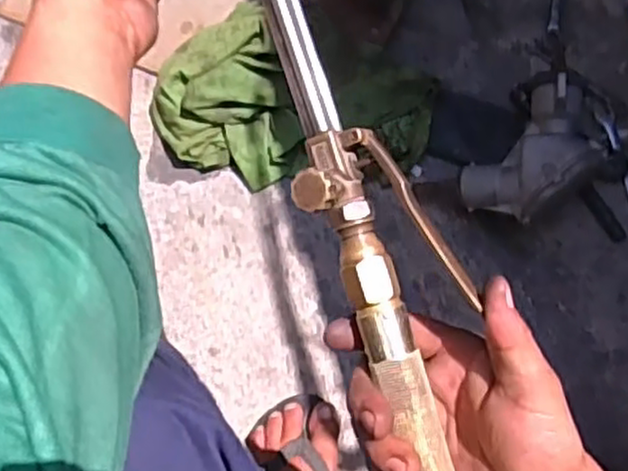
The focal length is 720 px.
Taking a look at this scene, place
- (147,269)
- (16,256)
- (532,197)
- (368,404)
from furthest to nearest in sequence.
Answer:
1. (532,197)
2. (368,404)
3. (147,269)
4. (16,256)

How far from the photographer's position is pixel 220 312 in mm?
852

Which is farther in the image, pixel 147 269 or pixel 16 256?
pixel 147 269

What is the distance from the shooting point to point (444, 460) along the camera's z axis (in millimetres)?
369

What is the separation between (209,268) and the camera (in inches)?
34.37

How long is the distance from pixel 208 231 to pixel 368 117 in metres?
0.245

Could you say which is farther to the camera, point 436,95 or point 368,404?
point 436,95

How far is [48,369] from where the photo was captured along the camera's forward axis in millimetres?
278

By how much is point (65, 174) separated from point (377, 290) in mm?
155

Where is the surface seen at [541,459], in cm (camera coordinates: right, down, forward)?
(11.0, 10.9, 34.1)

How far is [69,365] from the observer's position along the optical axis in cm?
28.5

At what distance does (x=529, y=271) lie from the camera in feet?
2.703

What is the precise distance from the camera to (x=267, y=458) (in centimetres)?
74.9

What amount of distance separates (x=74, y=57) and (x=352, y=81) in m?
0.582

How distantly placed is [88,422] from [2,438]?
32 mm

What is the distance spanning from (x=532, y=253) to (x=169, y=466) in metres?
0.594

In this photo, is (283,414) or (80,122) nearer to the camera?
(80,122)

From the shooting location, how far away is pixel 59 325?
289 millimetres

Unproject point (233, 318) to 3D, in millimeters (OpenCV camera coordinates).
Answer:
(-88, 94, 848)

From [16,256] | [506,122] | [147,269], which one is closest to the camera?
[16,256]

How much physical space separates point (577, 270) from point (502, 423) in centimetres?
52.4

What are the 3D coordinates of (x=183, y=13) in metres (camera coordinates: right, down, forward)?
(-0.171, -0.296, 0.979)

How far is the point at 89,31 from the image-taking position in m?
0.389
